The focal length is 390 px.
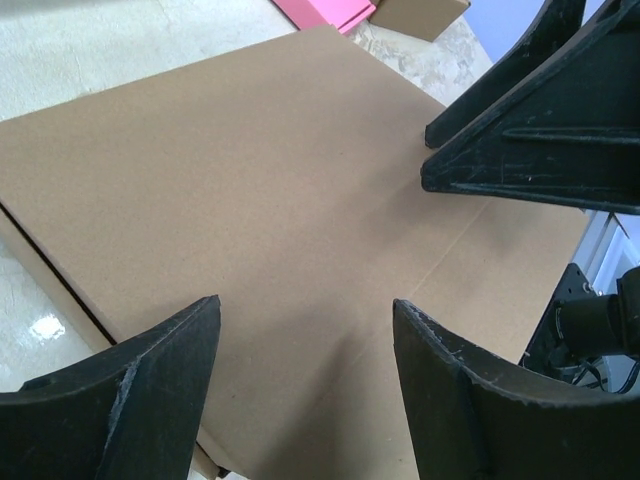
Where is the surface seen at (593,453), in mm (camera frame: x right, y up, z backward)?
(31, -25, -45)

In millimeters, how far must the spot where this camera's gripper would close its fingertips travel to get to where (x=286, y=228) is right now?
48

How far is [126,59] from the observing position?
0.27 m

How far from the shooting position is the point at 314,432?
14.2 cm

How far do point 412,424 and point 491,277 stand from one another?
11.5 cm

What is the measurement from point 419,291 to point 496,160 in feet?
0.23

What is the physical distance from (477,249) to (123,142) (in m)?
0.19

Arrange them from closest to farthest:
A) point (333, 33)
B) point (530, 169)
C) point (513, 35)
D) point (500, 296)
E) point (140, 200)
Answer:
point (530, 169) → point (140, 200) → point (500, 296) → point (333, 33) → point (513, 35)

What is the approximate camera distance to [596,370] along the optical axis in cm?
43.5

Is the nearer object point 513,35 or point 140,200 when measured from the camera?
point 140,200

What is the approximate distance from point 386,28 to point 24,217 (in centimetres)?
43.2

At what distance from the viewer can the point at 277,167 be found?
0.20 m

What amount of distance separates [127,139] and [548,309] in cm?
45.1

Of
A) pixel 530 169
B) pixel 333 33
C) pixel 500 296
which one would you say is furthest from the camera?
pixel 333 33

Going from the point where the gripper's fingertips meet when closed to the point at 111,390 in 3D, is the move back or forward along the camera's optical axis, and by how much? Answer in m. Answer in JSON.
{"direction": "back", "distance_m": 0.075}

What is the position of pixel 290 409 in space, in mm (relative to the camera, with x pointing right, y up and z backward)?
(-13, -61, -143)

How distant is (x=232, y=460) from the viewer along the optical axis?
0.13m

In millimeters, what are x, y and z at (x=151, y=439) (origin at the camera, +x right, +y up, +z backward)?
(-41, -46, -90)

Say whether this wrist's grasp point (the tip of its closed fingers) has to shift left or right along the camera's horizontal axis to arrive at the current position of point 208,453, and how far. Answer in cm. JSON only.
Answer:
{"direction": "left", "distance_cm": 3.2}

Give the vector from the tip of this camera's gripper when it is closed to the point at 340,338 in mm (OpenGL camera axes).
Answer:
(14, -16, -16)

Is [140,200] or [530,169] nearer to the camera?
[530,169]

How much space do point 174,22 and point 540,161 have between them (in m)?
0.29

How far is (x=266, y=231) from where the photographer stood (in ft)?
0.59

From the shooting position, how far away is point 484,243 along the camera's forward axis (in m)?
0.22

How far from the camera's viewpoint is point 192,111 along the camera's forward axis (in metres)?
0.20

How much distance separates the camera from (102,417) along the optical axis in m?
0.07

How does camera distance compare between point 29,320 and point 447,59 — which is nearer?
point 29,320
